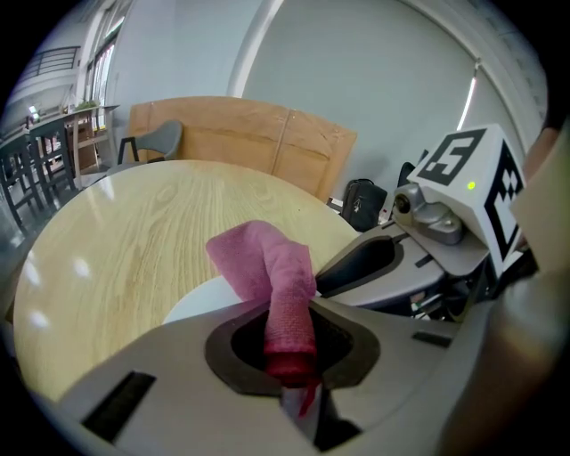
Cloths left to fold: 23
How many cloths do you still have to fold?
I still have 23 cloths to fold.
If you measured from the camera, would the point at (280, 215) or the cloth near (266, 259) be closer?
The cloth near (266, 259).
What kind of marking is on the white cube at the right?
The cube has bold black-and-white square marker patterns on its faces.
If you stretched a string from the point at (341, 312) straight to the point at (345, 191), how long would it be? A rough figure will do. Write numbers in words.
One hundred fourteen centimetres.
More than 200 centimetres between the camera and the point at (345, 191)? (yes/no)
No.
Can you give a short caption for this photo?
A gripper holds a pink cloth over a round wooden table in a bright room.
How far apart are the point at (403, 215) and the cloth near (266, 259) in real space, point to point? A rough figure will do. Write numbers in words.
Thirteen centimetres.
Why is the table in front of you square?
It isn't square; it's round.
